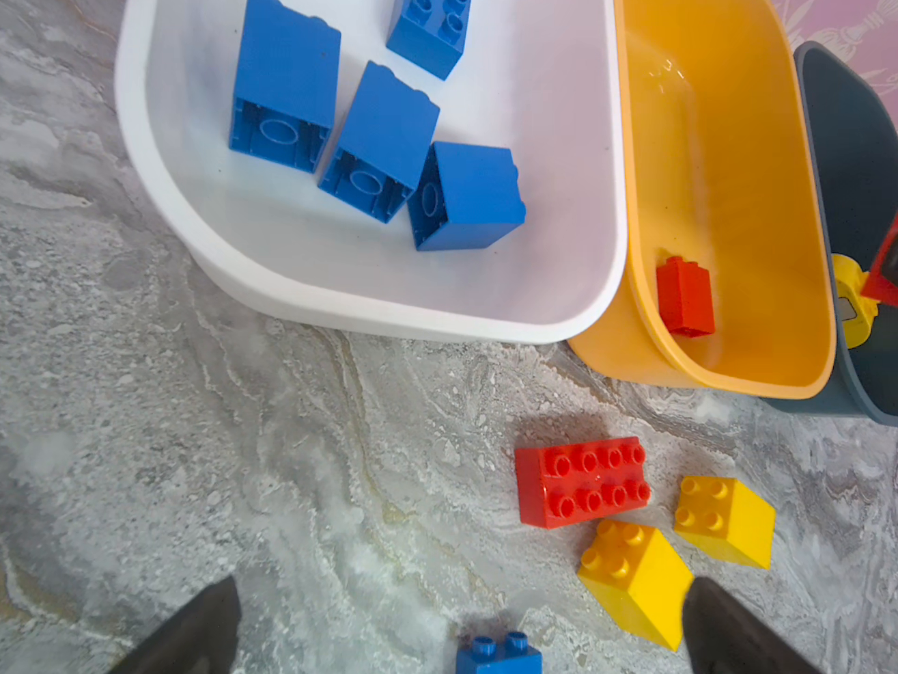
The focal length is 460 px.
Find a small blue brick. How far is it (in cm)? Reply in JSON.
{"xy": [373, 173], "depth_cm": 17.3}
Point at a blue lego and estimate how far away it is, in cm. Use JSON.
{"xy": [286, 79], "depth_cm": 15.5}
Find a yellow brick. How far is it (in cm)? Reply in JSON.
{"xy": [637, 577], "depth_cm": 19.8}
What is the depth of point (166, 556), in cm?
14.5
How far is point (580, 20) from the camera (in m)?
0.209
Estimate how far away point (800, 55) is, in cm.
29.9
